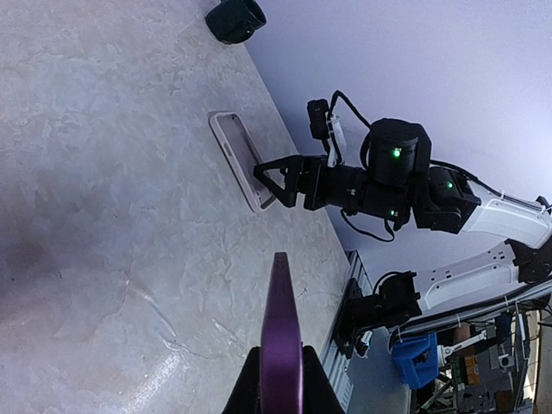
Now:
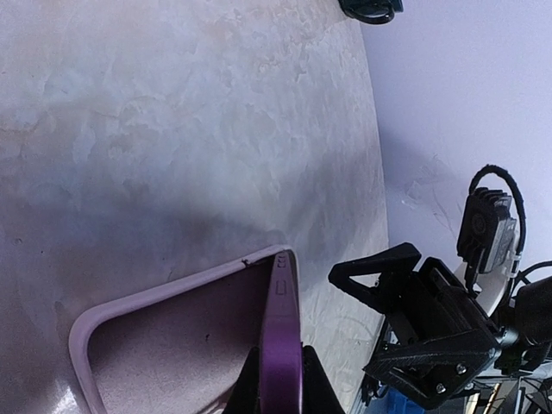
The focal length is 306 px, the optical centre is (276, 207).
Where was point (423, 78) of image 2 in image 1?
[311, 70]
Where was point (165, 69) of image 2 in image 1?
[80, 98]
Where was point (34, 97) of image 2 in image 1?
[24, 113]
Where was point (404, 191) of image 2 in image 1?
hidden
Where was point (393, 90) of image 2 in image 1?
[292, 89]
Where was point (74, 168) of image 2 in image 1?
[43, 139]
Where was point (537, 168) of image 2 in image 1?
[437, 103]
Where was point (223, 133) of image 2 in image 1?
[117, 125]
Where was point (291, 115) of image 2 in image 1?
[169, 114]
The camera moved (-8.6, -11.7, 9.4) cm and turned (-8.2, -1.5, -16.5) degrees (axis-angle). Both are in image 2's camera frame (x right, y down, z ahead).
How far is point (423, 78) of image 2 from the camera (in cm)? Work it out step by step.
In image 1: (311, 70)
Lens distortion: too large to triangulate
Depth by eye: about 50.5 cm
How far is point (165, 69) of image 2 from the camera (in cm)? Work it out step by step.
In image 1: (80, 98)
Lens distortion: too large to triangulate
Depth by eye: about 11.9 cm
